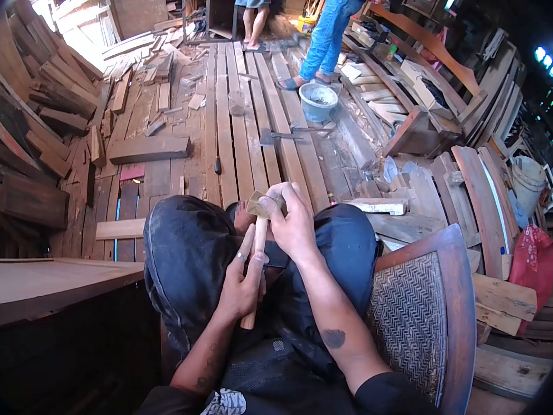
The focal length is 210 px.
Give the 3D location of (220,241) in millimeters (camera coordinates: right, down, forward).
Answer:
(-95, 58, 347)

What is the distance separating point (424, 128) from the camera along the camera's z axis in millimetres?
1166

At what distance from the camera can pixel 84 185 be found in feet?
3.19

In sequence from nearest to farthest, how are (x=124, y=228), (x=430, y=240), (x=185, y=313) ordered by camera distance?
(x=430, y=240) → (x=185, y=313) → (x=124, y=228)

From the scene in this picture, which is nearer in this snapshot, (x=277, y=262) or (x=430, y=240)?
(x=430, y=240)

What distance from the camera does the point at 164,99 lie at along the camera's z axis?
1.40m

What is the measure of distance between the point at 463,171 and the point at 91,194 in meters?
2.05

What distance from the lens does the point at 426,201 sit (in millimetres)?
847

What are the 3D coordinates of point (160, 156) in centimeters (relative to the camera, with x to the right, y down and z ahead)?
(-73.6, -32.5, 117.7)

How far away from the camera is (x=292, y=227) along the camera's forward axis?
349 mm

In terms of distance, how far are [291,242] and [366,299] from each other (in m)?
0.22

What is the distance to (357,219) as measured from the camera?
0.41m

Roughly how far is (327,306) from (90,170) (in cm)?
165.2

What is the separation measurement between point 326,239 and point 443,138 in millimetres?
1666

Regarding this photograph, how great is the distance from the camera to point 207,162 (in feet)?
3.57

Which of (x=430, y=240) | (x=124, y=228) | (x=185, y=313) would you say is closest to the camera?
(x=430, y=240)

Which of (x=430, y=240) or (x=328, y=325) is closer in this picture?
(x=430, y=240)

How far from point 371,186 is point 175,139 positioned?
127.5 cm

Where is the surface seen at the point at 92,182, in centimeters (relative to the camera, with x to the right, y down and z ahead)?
(-128.3, -17.3, 106.3)

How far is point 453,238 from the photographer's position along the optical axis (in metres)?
0.26

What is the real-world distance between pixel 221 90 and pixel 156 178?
76.3 cm

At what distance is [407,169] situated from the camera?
140.8 centimetres

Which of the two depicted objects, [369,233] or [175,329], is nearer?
[175,329]
